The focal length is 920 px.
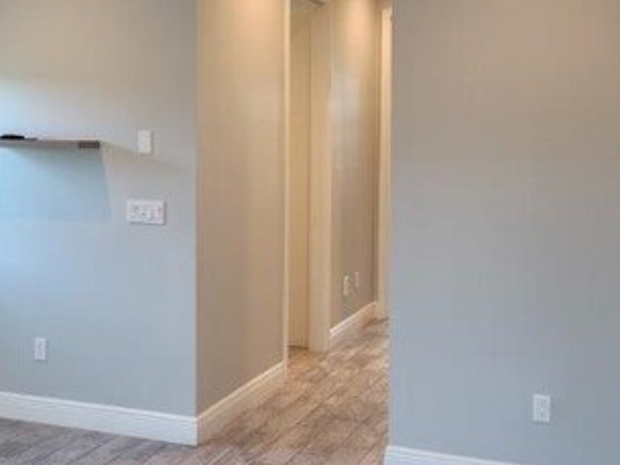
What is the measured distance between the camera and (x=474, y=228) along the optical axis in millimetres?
3868

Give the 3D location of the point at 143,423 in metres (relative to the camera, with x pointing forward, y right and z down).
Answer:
(4.47, -0.81, 0.92)

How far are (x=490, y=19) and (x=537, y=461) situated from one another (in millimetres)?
1809

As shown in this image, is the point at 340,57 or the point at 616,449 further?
the point at 340,57

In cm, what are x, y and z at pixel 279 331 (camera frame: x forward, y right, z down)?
(536, -18, 57)

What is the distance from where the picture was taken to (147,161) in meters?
4.31

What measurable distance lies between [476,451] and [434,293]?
679 millimetres

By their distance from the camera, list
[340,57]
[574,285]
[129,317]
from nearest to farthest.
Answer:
1. [574,285]
2. [129,317]
3. [340,57]

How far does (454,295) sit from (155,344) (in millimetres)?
1446

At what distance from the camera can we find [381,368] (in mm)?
5834

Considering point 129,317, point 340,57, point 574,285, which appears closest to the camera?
point 574,285

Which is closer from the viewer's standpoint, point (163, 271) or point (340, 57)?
point (163, 271)

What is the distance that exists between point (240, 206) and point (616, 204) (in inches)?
74.0

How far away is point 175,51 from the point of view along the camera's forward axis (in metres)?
4.20

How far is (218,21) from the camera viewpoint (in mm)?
4361

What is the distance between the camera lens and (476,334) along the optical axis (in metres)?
3.92

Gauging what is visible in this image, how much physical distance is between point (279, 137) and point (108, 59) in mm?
1190

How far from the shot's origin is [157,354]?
441 centimetres

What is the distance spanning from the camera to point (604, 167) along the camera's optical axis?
3653 mm

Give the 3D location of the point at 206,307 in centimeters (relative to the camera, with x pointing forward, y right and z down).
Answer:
(442, -50, 36)

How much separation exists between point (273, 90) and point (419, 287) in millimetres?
1624

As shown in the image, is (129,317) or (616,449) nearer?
(616,449)

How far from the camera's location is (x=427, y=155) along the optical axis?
3.91 metres
